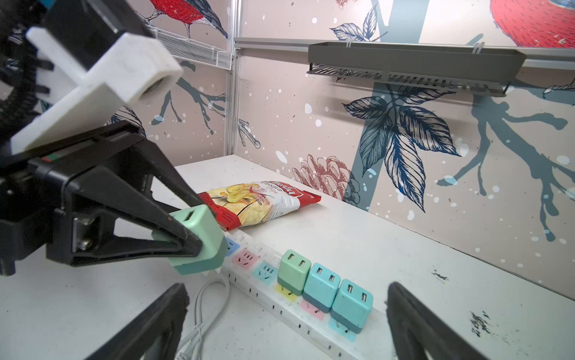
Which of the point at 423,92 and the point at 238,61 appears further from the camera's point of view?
the point at 238,61

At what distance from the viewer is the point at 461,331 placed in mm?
314

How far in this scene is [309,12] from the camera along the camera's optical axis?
2.108 feet

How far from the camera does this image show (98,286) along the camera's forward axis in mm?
286

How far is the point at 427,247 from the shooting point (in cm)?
50.3

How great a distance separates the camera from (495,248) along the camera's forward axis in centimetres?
50.2

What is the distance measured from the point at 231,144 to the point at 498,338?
92.6cm

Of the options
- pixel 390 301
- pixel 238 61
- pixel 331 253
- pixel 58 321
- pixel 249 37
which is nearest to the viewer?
pixel 390 301

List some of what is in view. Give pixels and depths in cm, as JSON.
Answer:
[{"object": "power strip", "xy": [267, 301], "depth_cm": 28.8}]

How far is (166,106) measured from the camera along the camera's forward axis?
68.0cm

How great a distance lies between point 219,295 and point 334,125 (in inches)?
21.95

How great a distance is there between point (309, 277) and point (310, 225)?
0.23 metres

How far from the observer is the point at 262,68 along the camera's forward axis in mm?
779

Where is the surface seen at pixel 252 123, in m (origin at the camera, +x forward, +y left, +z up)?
(0.860, 0.146, 0.213)

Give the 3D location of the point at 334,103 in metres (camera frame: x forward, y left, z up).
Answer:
(0.659, -0.157, 0.222)

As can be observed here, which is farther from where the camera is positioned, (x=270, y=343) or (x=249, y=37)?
(x=249, y=37)

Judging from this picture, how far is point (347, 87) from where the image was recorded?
2.060ft

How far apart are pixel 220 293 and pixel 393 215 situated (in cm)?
53.4
